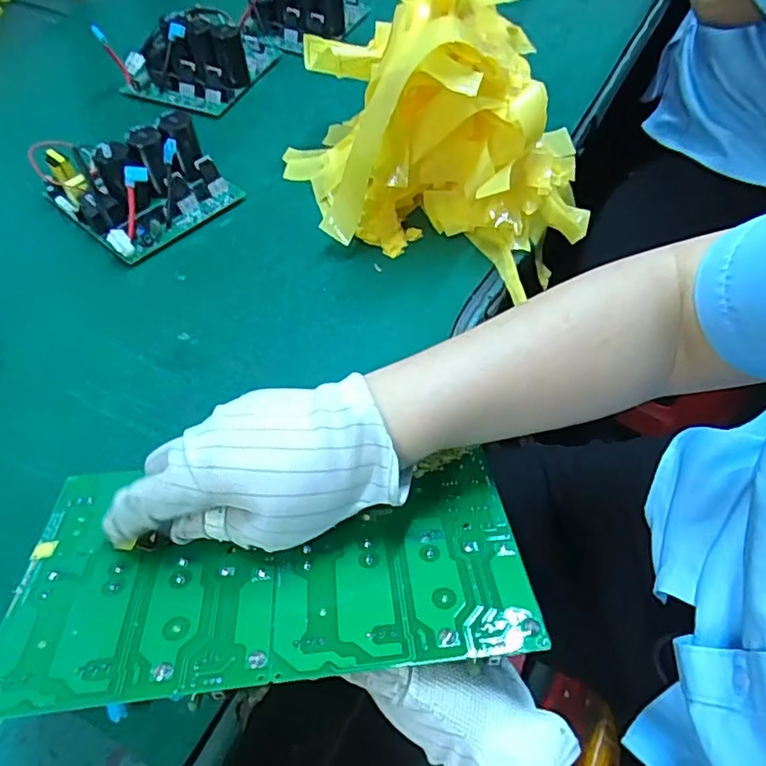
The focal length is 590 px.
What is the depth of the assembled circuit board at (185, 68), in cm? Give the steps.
Edge pixels: (90, 29), (268, 71)
Real size ≈ 19.4 cm
Apparent size = √((268 - 90)² + (71 - 29)²) = 183 px
Distance = focal length × real size / apparent size = 590 × 19.4 / 183 = 62.5 cm
